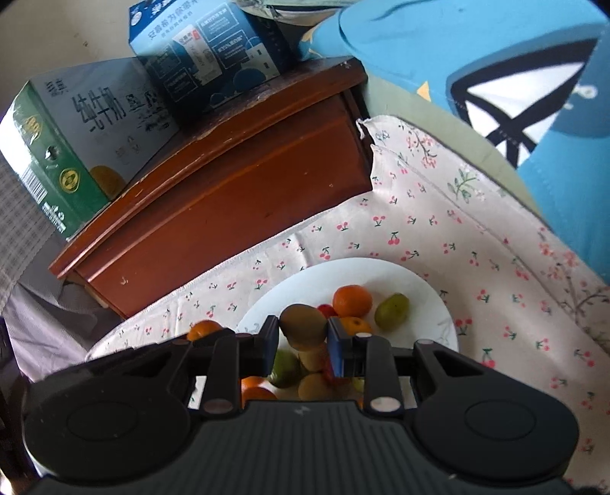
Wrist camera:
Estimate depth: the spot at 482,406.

49 millimetres

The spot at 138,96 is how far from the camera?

372 millimetres

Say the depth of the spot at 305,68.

307 millimetres

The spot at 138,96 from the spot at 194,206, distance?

271 millimetres

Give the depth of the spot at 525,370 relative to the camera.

138 millimetres

